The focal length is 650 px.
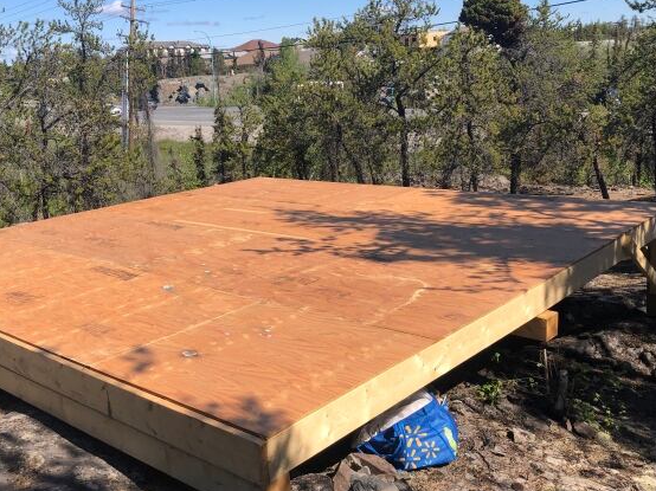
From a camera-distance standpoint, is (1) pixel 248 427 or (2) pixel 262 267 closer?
(1) pixel 248 427

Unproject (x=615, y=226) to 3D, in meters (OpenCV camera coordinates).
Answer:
(2.53, -0.17, 5.96)

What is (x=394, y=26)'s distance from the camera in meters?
13.4

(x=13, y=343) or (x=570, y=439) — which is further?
(x=570, y=439)

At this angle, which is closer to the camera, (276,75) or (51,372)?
(51,372)

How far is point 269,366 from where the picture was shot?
315 cm

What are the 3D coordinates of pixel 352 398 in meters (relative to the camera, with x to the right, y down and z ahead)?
(0.10, 0.67, 2.87)

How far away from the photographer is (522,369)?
20.3 feet

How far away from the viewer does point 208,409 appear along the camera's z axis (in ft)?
8.92

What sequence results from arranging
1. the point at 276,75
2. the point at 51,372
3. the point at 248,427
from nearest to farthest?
the point at 248,427 < the point at 51,372 < the point at 276,75

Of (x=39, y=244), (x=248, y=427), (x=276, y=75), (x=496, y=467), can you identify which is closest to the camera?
(x=248, y=427)

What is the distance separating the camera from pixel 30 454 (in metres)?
3.79

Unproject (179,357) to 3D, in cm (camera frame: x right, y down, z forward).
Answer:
(-76, 57, 329)

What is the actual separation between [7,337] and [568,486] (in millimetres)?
3588

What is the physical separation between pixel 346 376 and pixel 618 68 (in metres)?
15.0

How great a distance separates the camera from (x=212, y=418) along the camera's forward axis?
105 inches

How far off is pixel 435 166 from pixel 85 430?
441 inches

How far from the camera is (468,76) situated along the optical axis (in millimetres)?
13035

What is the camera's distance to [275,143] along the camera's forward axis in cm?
1407

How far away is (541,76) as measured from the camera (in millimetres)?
16554

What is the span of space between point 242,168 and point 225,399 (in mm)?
12270

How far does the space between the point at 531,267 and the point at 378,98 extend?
30.7 ft

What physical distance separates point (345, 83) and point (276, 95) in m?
2.25
